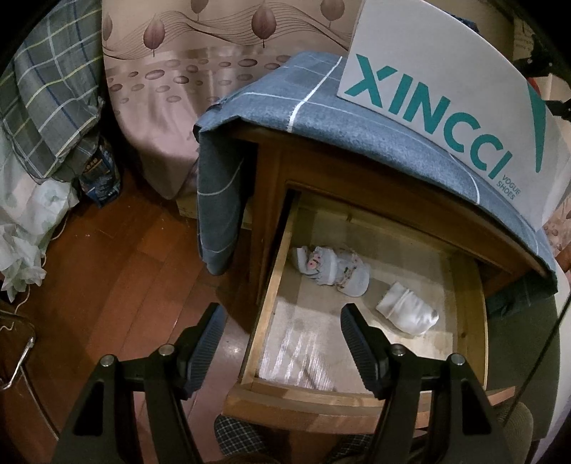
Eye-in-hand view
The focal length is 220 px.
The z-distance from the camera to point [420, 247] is 364 mm.
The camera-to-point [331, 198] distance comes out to 201 mm.
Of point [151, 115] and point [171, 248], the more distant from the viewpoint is point [171, 248].
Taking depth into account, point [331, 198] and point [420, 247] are 279 mm apart.
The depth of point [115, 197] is 625 mm.
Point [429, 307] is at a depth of 246 mm.
